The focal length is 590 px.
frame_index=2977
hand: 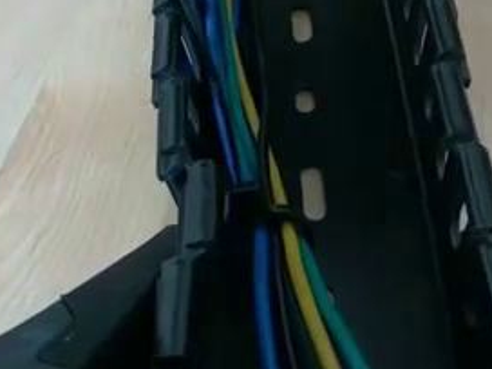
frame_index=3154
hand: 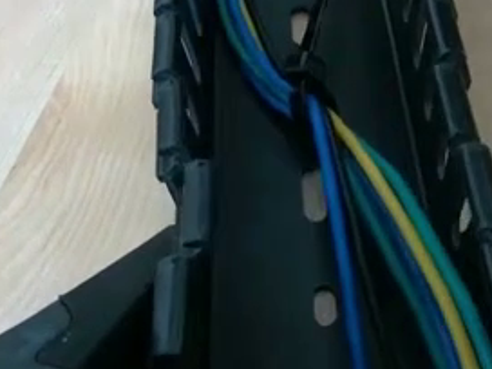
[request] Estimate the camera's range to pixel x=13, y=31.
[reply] In this image, the depth of pixel x=13, y=31 is roughly 17.2 cm.
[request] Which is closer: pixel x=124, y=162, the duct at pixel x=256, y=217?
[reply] Of the duct at pixel x=256, y=217 and pixel x=124, y=162, the one nearer the lens is the duct at pixel x=256, y=217.
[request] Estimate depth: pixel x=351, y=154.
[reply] Pixel x=351, y=154 has a depth from the camera of 11.7 cm.
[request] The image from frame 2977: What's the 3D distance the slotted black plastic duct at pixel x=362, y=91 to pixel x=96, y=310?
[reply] Pixel x=96, y=310 lies at a distance from the slotted black plastic duct at pixel x=362, y=91 of about 8.7 cm.
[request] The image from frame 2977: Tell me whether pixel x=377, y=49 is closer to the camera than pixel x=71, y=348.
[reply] No.
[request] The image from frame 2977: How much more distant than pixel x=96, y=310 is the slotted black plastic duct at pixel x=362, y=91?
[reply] Taking pixel x=96, y=310 as the reference, the slotted black plastic duct at pixel x=362, y=91 is farther away by 6.4 cm.
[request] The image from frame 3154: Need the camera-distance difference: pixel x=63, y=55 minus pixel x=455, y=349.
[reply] From the camera, pixel x=63, y=55 is more distant than pixel x=455, y=349 by 8.3 cm.
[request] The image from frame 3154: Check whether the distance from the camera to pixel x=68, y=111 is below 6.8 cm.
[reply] No.
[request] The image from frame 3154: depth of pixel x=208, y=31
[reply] Seen from the camera, pixel x=208, y=31 lies at a depth of 13.9 cm.
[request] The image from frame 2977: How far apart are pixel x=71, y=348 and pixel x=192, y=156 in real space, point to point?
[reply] Straight-line distance, pixel x=71, y=348 to pixel x=192, y=156: 4.7 cm.
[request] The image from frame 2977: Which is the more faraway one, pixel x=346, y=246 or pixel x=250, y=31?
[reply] As for pixel x=346, y=246 and pixel x=250, y=31, the farther away is pixel x=250, y=31.
